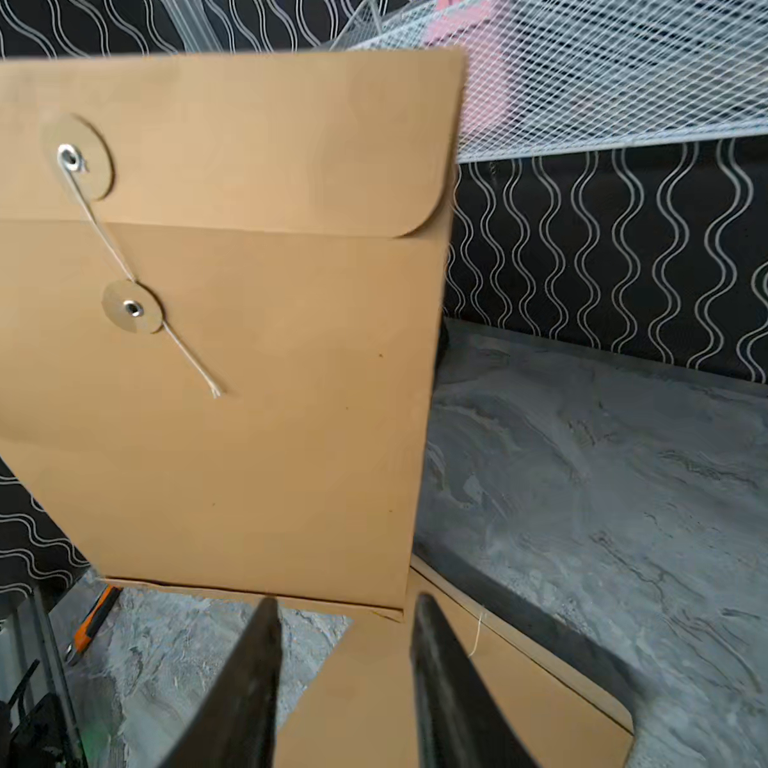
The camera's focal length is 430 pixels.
Test: the small disc at x=130, y=305 width greater than 3.8 centimetres? True or false?

False.

Report the depth value at the small disc at x=130, y=305. No need to be exact. Spell it out.

Seventeen centimetres.

